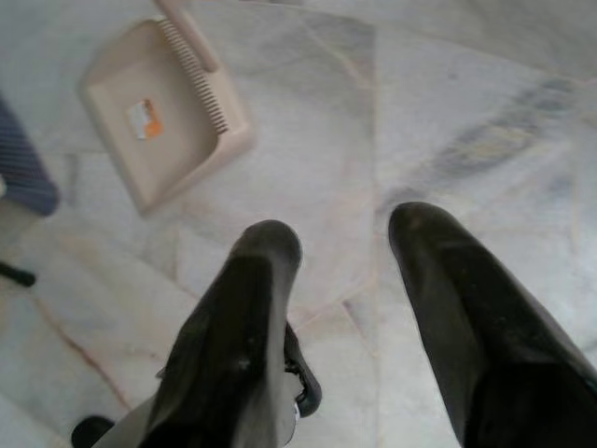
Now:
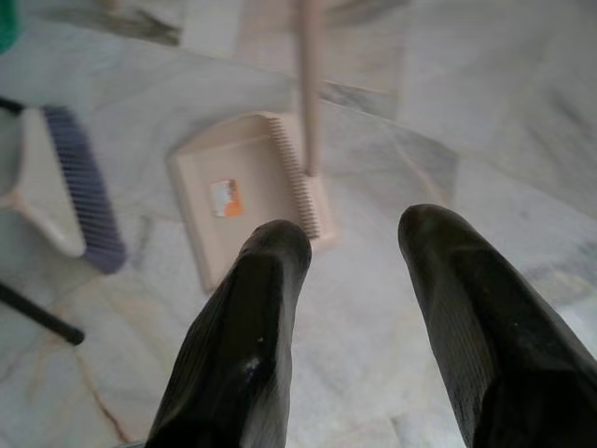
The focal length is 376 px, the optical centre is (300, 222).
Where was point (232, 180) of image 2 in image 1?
[146, 100]
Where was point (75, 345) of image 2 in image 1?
[28, 287]
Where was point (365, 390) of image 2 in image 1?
[312, 279]
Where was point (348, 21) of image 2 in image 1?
out of view
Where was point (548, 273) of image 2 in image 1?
[486, 131]
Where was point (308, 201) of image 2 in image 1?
[211, 96]
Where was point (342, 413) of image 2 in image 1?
[294, 304]
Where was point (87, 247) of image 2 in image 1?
[7, 187]
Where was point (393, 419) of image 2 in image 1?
[345, 302]
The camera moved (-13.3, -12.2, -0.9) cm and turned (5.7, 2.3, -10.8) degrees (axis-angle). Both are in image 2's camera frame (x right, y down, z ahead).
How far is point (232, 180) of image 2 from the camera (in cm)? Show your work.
In image 1: (146, 100)
Lens distortion: small
With the camera's turn undone = (146, 100) rotated by (-5.7, -2.3, 10.8) degrees = (155, 111)
Parallax in x = 155 - 232 = -77 px
Pixels from centre = 155 - 300 = -145 px
Depth = (focal length × move right - pixels from centre × move ahead) / parallax = (376 × (-13.3) - (-145) × (-0.9)) / (-77) = (-5000.8 - 130.5) / (-77) = -5131.3 / (-77) = 66.6 cm
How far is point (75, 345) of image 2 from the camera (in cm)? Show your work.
In image 1: (28, 287)
Lens distortion: small
With the camera's turn undone = (28, 287) rotated by (-5.7, -2.3, 10.8) degrees = (-12, 272)
Parallax in x = -12 - 75 = -87 px
Pixels from centre = -12 - 300 = -312 px
Depth = (focal length × move right - pixels from centre × move ahead) / parallax = (376 × (-13.3) - (-312) × (-0.9)) / (-87) = (-5000.8 - 280.8) / (-87) = -5281.6 / (-87) = 60.7 cm
